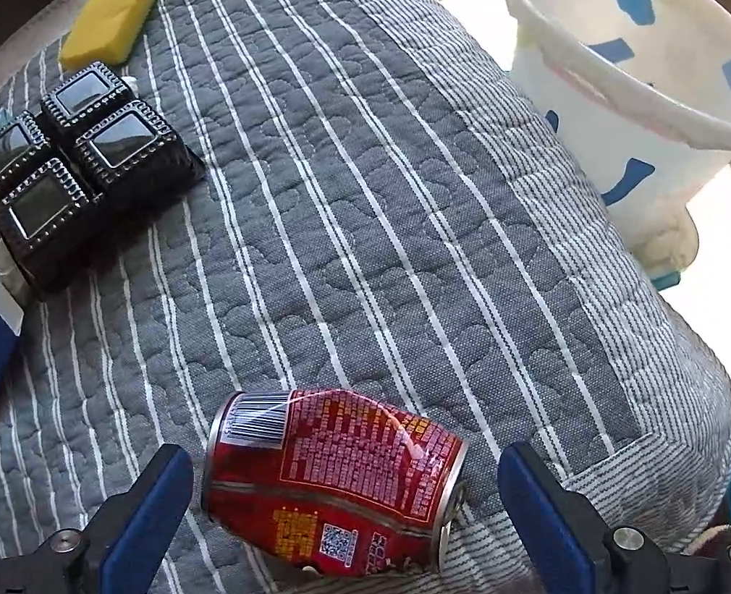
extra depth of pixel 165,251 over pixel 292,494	3.2 inches
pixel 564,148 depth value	8.2 inches
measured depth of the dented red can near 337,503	5.0 inches
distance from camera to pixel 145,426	7.2 inches
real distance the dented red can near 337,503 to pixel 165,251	6.1 inches
